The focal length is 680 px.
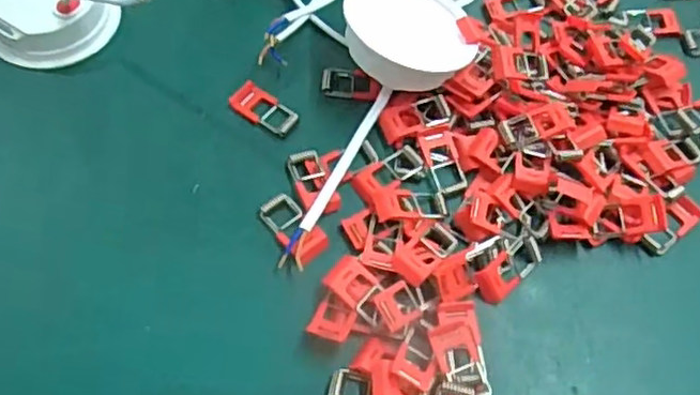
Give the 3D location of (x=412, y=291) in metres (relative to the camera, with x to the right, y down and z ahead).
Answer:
(0.029, 0.043, 0.314)

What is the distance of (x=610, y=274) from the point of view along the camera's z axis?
12.94 inches

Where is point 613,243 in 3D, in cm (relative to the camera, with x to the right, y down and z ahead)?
(13.1, 2.3, 33.4)

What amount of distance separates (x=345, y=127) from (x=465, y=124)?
0.06 metres

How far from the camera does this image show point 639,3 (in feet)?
1.36

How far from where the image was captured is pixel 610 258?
0.33m

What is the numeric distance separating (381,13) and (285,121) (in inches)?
2.98

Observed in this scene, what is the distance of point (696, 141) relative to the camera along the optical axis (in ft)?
1.18

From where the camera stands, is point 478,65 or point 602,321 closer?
point 602,321

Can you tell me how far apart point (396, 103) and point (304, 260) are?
0.335ft

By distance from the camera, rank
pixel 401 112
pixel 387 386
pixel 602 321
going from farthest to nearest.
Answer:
pixel 401 112, pixel 602 321, pixel 387 386

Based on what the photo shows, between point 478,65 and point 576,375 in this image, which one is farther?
point 478,65

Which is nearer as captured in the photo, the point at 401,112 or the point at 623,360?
the point at 623,360

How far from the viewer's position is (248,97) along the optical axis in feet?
1.21

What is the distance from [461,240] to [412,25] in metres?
0.12

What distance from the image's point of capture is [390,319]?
30.5 centimetres

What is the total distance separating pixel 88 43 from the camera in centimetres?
37.9

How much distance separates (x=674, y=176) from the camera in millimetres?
344

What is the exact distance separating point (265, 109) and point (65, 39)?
0.373 feet

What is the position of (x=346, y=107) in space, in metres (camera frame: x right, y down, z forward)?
(-0.002, -0.049, 0.371)

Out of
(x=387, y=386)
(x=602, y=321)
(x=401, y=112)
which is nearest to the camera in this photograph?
(x=387, y=386)

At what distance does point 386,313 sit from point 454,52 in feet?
0.46

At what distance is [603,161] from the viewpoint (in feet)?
1.15
